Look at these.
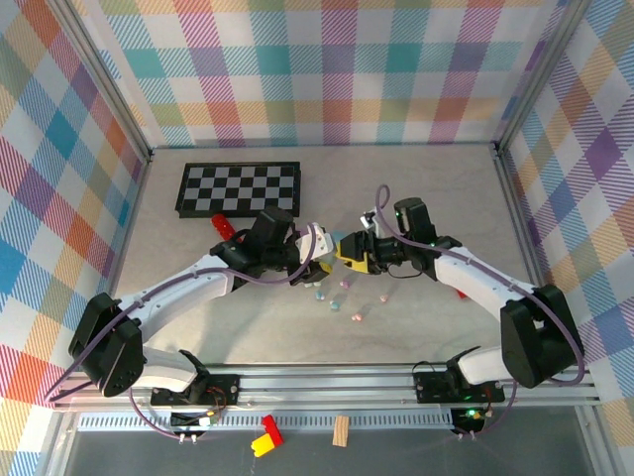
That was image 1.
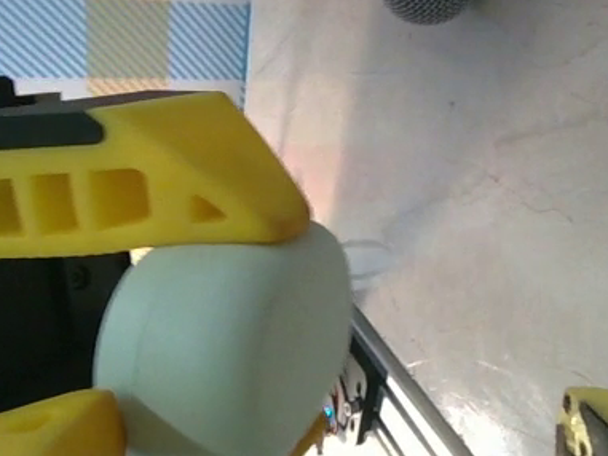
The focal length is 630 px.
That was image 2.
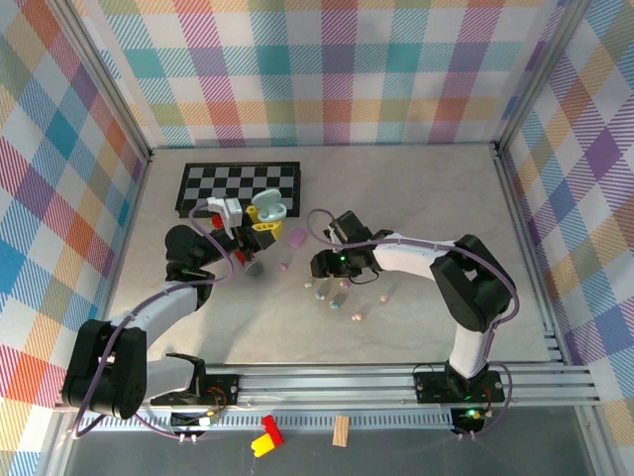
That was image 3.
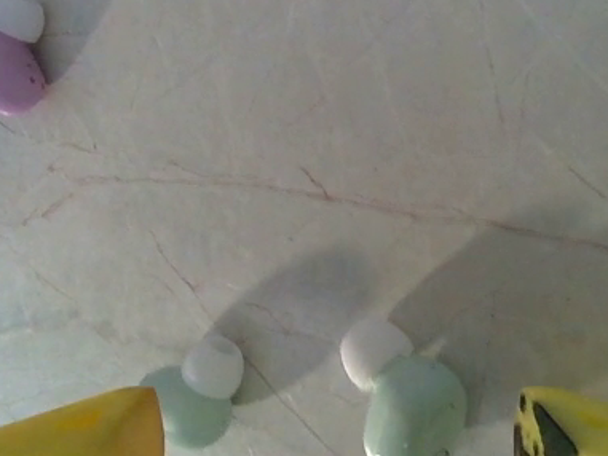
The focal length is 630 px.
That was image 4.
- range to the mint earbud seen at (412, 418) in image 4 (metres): 0.108
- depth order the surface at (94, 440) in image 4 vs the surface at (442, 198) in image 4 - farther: surface at (442, 198) in image 4
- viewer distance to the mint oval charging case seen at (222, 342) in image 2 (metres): 0.095
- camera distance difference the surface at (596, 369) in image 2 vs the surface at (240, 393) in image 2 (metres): 0.164
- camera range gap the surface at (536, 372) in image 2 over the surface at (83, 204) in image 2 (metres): 0.185
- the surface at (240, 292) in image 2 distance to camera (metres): 0.098
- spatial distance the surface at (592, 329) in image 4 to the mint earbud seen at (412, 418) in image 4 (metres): 0.033
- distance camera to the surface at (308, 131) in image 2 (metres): 0.530
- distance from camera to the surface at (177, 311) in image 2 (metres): 0.097
